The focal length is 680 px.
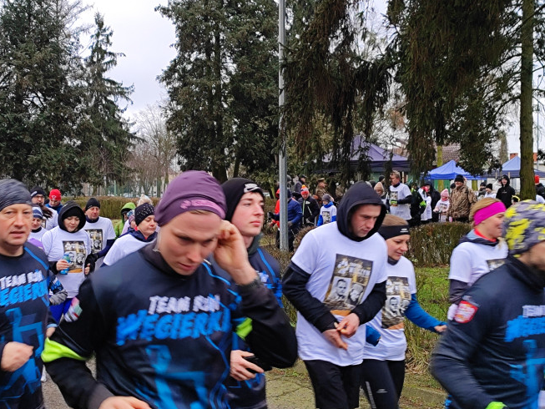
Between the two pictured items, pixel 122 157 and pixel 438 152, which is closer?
pixel 438 152

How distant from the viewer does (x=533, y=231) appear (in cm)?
326

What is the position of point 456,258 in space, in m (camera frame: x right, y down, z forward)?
(1.31, 0.38, 5.01)

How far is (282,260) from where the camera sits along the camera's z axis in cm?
1221

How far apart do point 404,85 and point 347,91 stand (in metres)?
1.30

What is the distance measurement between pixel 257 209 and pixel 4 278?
4.72 feet

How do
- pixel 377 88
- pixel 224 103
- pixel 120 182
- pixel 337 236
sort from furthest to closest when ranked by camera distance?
pixel 120 182, pixel 224 103, pixel 377 88, pixel 337 236

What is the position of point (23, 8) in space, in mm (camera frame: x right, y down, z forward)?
(-14001, -11015, 37019)

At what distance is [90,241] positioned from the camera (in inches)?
336

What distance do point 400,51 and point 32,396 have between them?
9261mm

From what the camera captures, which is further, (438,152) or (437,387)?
(438,152)

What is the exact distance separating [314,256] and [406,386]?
3114mm

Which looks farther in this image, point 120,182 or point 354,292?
point 120,182

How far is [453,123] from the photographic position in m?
12.7

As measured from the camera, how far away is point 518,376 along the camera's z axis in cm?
329

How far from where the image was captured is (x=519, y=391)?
130 inches

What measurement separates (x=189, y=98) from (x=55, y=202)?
67.1 ft

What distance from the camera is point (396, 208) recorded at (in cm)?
1946

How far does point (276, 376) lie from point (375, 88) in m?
6.12

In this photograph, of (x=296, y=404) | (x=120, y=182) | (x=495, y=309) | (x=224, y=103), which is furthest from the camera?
(x=120, y=182)

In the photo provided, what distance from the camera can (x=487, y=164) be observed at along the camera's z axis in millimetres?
17187

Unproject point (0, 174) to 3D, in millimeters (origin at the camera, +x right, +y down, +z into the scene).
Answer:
(-15070, -1629, 36803)

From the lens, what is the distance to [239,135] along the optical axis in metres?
36.1
